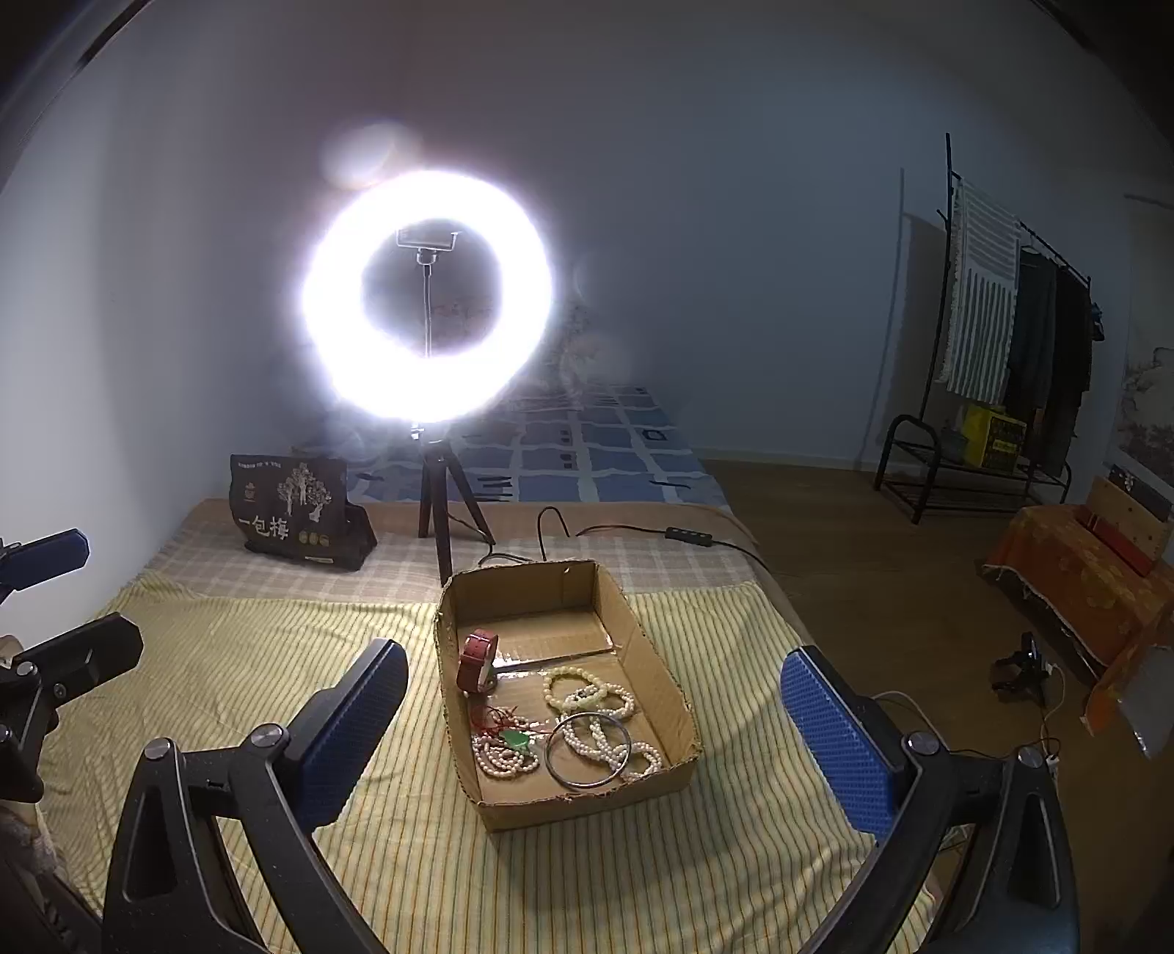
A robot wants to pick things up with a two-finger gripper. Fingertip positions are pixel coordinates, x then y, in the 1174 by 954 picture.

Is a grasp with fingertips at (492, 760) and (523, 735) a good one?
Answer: No

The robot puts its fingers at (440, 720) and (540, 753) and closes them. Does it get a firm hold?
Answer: No

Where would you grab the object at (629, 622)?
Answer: [[445, 768], [528, 707]]

